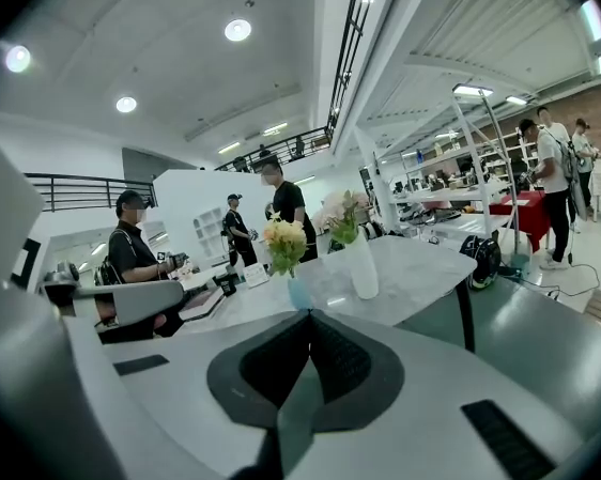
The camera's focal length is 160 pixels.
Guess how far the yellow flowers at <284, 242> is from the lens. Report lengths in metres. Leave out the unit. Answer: 0.47
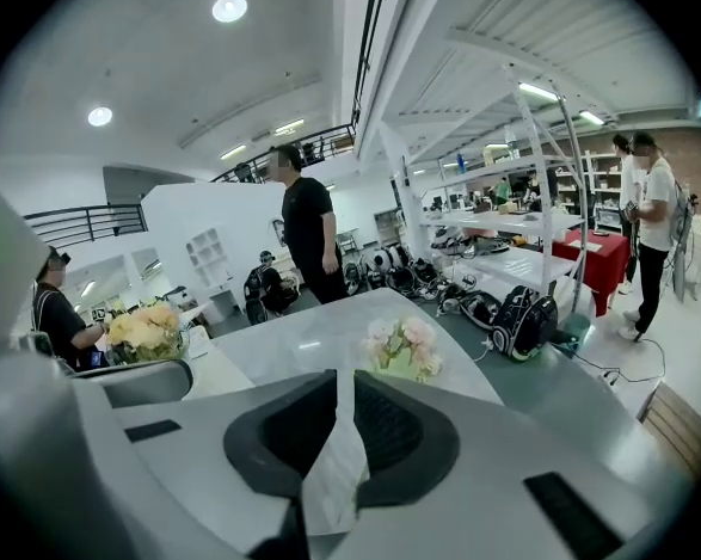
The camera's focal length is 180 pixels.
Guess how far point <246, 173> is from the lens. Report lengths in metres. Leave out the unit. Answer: 4.45
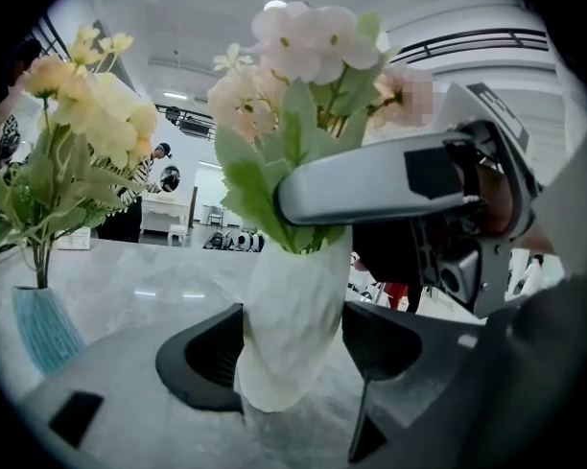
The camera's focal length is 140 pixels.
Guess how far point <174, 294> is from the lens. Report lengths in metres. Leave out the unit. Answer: 0.23
